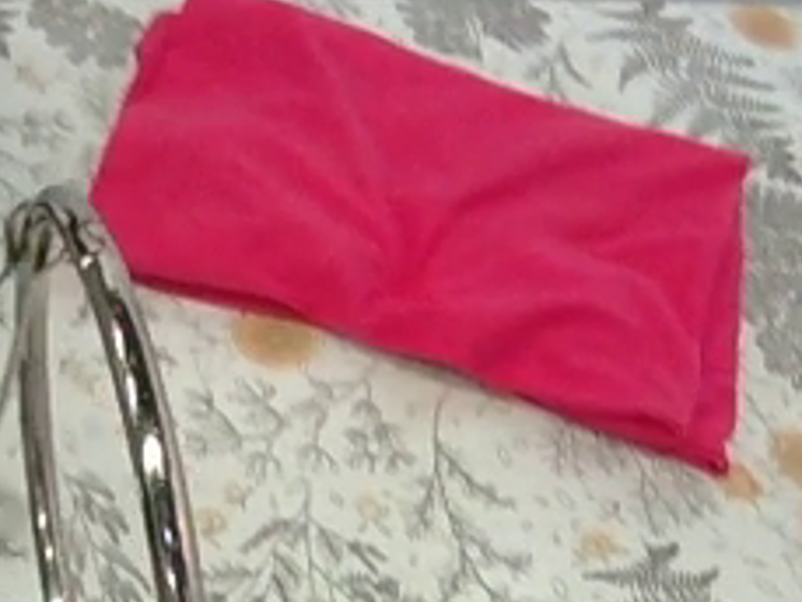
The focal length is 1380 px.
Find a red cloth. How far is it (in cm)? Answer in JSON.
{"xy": [334, 180], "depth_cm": 62.0}
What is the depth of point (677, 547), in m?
0.568
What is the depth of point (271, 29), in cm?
67.8
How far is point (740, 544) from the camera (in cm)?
57.4
